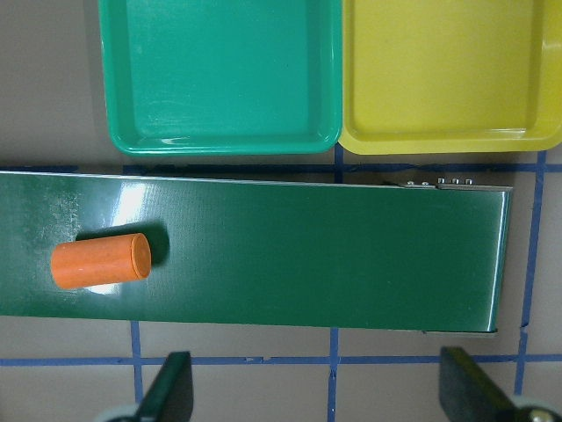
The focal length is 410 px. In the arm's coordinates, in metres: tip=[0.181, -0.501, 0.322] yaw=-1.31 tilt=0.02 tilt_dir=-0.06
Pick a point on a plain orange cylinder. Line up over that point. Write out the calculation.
Plain orange cylinder: pixel (116, 258)
Where the gripper would land: (293, 245)
Offset right in the picture ~ -0.169 m
Offset up in the picture ~ -0.005 m
Picture right, in the arm's axes = (cos(yaw), sin(yaw)) = (cos(-1.31), sin(-1.31)) = (0.258, -0.966)
Picture up, in the arm's axes = (-sin(yaw), cos(yaw)) = (0.966, 0.258)
Move = offset right * picture right + offset up * picture up = -0.169 * (0.258, -0.966) + (-0.005) * (0.966, 0.258) = (-0.048, 0.162) m
Target = tip + move = (0.181, -0.501) + (-0.048, 0.162) = (0.133, -0.339) m
Distance to move = sqrt((-0.048)**2 + 0.162**2) = 0.169 m
Already lined up (within 0.02 m)? 0.169 >= 0.02, so no
